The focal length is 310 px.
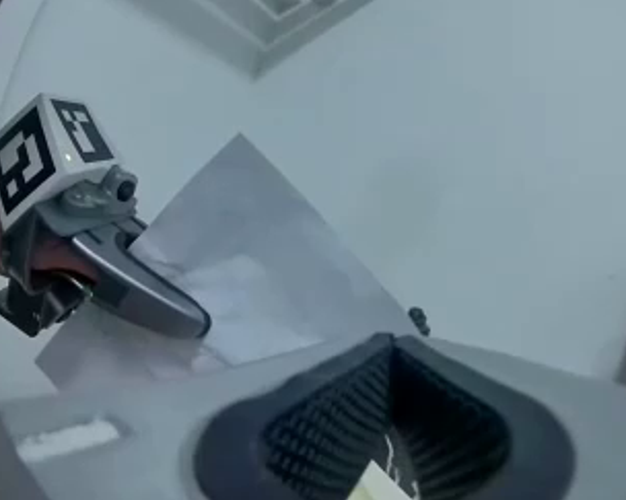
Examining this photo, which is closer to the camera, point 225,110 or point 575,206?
point 575,206

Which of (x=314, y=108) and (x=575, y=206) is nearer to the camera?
(x=575, y=206)

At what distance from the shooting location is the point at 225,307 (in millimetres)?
230

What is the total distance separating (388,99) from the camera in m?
1.083

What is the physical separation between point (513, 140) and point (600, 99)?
0.357 meters

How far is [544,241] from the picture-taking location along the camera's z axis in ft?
2.712

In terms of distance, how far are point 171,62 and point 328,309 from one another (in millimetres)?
1389

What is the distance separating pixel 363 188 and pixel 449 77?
54.1cm

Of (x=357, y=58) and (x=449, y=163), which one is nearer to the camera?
(x=449, y=163)

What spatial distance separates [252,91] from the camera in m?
1.439

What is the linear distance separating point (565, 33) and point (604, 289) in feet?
3.073

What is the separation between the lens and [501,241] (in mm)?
897

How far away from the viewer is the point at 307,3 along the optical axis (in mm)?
1283

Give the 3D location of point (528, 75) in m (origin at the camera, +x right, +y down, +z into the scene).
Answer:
(0.743, -0.600, 0.807)

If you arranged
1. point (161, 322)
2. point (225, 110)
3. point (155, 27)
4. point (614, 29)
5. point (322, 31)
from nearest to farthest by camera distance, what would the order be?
point (161, 322) → point (614, 29) → point (155, 27) → point (322, 31) → point (225, 110)

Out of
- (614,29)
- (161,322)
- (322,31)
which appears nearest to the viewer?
(161,322)

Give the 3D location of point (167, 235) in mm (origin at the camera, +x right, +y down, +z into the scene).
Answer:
(-103, -8, 221)

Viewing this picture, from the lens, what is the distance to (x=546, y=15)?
738 mm

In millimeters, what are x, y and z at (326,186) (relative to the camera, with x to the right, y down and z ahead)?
(49, -250, 1221)

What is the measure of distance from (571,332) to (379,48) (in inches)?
51.05

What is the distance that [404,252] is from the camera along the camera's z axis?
1066 millimetres

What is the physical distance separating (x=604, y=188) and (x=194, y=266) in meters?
1.128

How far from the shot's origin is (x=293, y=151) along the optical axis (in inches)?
51.23
